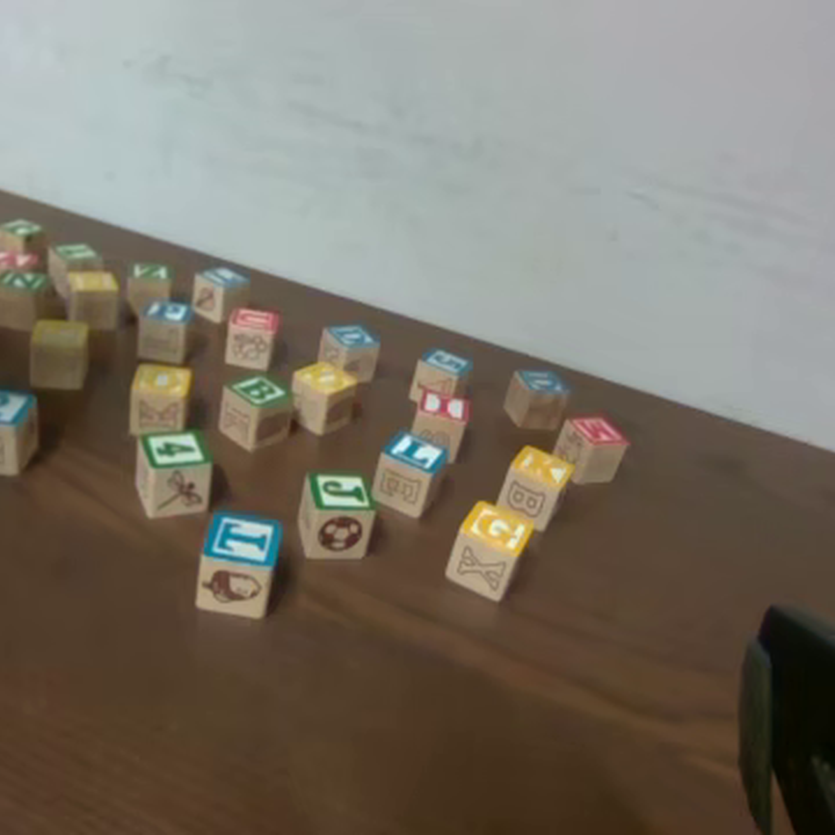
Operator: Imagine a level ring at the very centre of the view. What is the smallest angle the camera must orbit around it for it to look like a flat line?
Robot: About 29 degrees.
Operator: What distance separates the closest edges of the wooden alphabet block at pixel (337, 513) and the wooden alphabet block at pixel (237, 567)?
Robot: About 2.7 cm.
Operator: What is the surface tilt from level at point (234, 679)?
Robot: About 0 degrees.
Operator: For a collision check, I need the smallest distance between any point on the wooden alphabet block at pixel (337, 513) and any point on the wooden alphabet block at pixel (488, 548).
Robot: About 4.0 cm.
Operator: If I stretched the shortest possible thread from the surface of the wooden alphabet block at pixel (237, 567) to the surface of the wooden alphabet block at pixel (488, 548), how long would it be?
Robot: About 8.8 cm.
